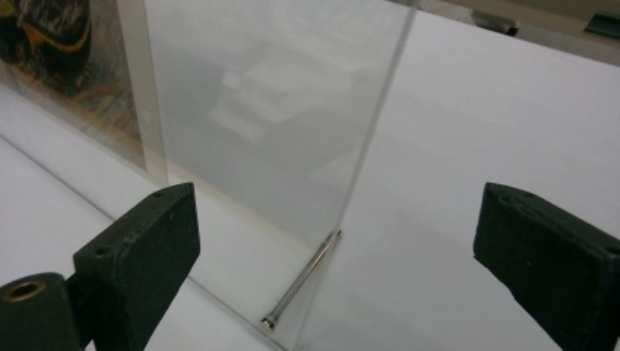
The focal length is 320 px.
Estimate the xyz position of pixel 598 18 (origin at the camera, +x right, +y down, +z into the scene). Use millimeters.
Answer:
(1020, -556, 1113)

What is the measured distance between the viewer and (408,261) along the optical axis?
17.8 centimetres

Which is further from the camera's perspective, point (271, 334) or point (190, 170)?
point (190, 170)

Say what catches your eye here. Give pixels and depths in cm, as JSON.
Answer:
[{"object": "panel", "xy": [271, 110], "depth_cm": 25.9}]

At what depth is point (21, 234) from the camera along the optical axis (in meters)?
0.173

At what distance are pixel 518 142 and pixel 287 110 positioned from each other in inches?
7.43

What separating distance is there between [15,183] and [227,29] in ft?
0.795

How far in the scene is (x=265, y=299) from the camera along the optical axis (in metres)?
0.159

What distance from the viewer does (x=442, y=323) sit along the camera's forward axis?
157 mm

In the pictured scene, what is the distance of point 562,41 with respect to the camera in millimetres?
1543

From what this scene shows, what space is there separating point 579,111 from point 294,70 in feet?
0.875

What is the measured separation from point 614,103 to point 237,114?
1.169 ft

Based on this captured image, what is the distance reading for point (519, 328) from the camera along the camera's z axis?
0.158 meters

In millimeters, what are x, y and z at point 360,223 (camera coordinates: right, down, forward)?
(31, 28, 193)

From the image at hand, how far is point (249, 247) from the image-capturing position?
0.579 ft

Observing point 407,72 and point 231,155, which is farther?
point 407,72

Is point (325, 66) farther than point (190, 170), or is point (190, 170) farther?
point (325, 66)

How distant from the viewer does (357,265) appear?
175 mm
